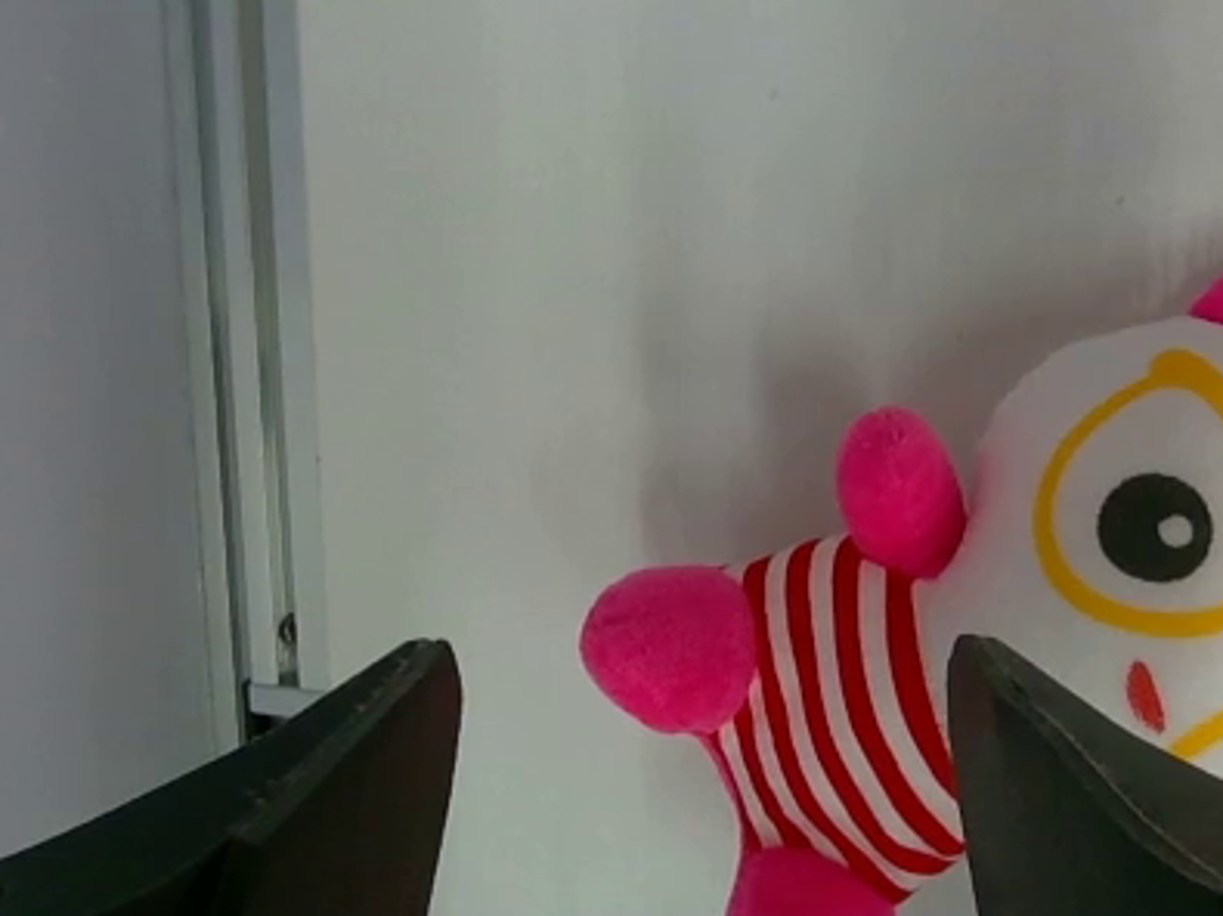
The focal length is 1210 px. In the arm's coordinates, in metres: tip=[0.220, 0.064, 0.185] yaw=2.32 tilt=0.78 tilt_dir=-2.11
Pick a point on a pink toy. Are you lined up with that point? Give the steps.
Pink toy: at (794, 660)
Going straight down, the gripper lands at: (849, 539)
Gap right in the image ≈ -0.011 m
Gap up in the image ≈ -0.027 m
Image right, in the arm's axes = (cos(yaw), sin(yaw)) = (cos(2.32), sin(2.32)) = (-0.681, 0.732)
Image up, in the arm's axes = (-sin(yaw), cos(yaw)) = (-0.732, -0.681)
Move = gap right × image right + gap up × image up = -0.011 × (-0.681, 0.732) + (-0.027) × (-0.732, -0.681) = (0.027, 0.010) m
New position = tip + move = (0.220, 0.064) + (0.027, 0.010) = (0.247, 0.074) m
Length of the move = √(0.027² + 0.010²) = 0.029 m
Lined up (within 0.02 m)? 0.029 ≥ 0.02, so no
